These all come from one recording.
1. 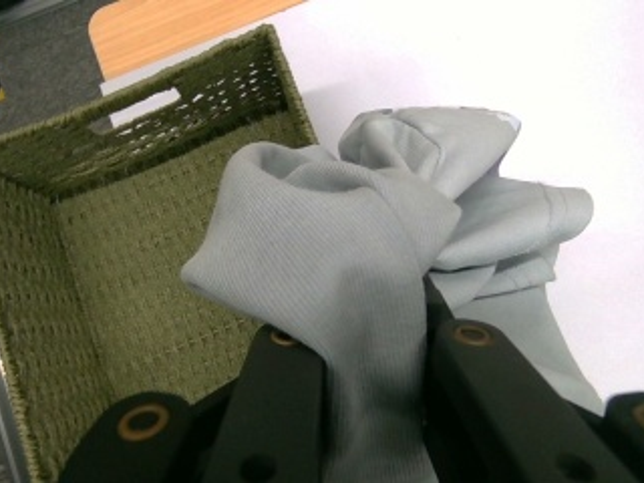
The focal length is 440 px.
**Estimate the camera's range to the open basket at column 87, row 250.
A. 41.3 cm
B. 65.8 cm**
A

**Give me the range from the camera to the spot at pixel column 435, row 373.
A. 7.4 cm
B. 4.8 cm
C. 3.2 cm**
A

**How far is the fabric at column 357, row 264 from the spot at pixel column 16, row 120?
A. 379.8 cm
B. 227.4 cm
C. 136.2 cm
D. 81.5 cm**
C

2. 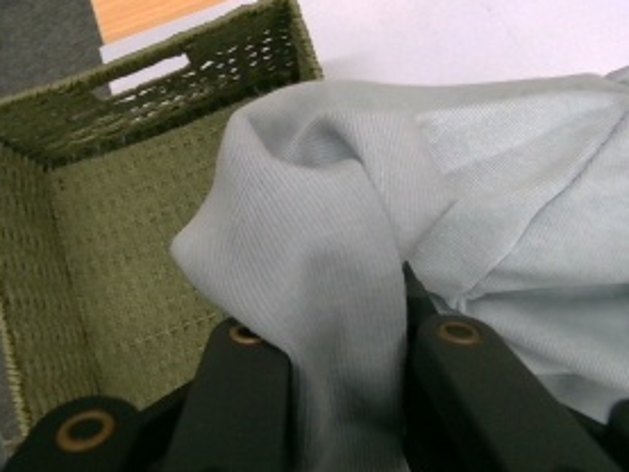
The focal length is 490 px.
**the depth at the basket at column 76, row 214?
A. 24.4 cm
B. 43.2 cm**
B

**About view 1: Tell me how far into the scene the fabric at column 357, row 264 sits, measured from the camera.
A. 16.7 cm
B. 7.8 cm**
B

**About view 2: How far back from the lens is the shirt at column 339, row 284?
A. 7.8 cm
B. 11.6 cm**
A

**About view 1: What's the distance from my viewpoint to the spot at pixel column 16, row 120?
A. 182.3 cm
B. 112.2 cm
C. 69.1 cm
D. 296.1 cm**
B

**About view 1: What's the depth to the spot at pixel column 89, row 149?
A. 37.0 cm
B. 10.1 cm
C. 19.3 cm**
A

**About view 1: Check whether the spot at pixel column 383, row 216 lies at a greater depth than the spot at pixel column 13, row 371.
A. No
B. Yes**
A

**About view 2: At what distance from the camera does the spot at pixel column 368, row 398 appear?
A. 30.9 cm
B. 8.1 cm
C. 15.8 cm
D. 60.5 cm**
B

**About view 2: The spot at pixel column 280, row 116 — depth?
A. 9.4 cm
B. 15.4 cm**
A

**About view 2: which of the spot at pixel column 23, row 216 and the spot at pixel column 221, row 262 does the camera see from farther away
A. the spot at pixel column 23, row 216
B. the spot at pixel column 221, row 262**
A

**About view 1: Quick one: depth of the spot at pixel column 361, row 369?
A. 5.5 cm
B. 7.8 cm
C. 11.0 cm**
B

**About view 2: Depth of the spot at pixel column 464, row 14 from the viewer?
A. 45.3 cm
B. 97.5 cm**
A

